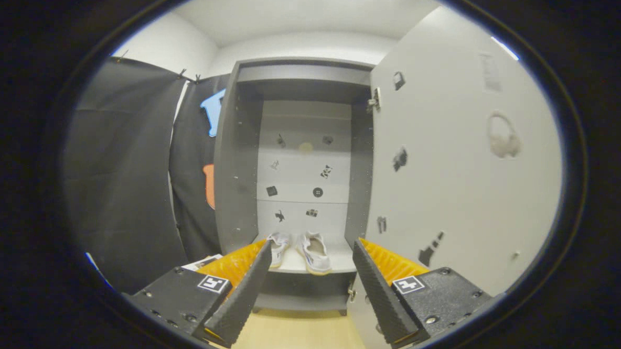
In camera coordinates, point (313, 178) has a depth of 633 mm.
The distance between the camera and point (388, 141) comes out to 340 mm.
The camera sees point (310, 197) at a depth of 628 mm.
Looking through the camera, point (278, 287) is about 507 mm away.
Comparing point (194, 71) and point (321, 180), the smaller distance from the camera belongs to point (321, 180).
The depth of point (220, 201) is 345 mm.
The vector from point (313, 178) to point (194, 71) has a length of 1277 mm.
